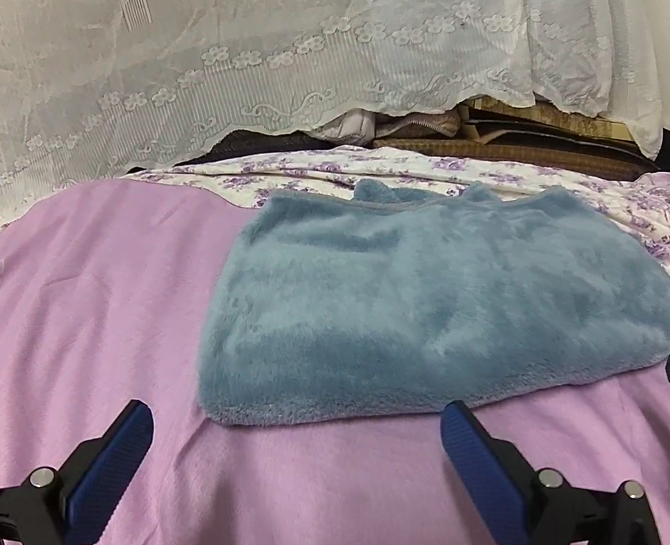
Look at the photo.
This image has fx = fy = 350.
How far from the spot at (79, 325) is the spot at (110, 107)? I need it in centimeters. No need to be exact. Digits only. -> 55
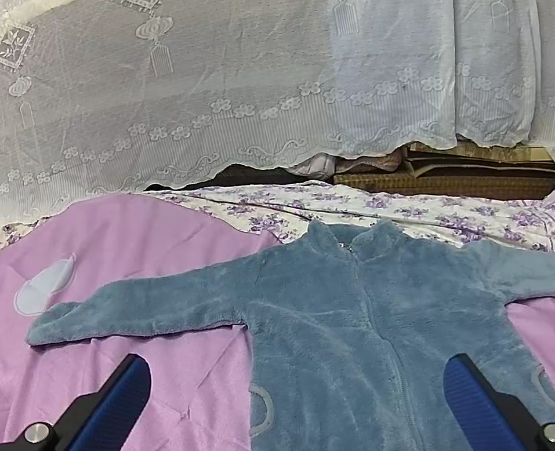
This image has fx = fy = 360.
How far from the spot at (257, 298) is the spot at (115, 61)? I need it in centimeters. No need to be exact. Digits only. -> 73
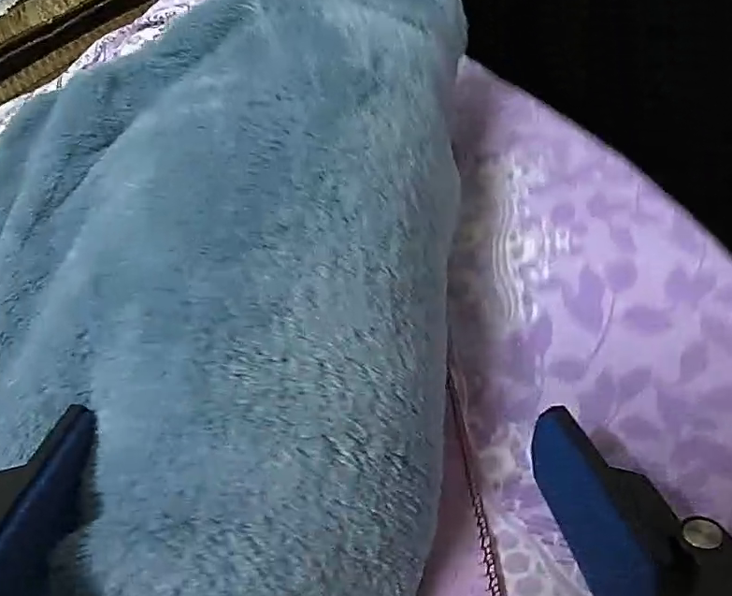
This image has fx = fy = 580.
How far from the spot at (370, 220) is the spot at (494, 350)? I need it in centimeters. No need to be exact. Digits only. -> 5
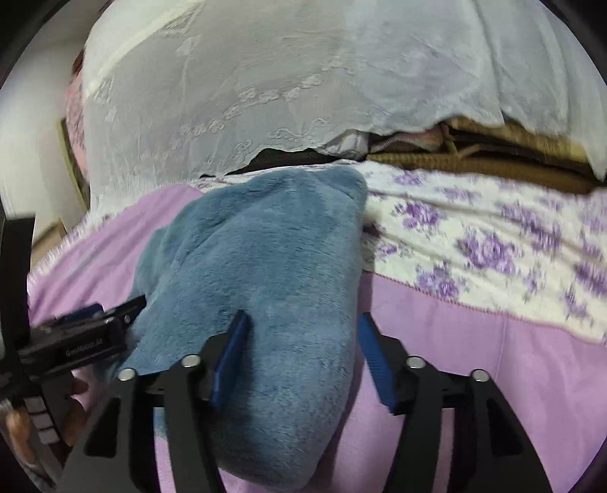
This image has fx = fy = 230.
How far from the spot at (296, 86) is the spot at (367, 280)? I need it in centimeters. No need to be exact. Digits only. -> 47
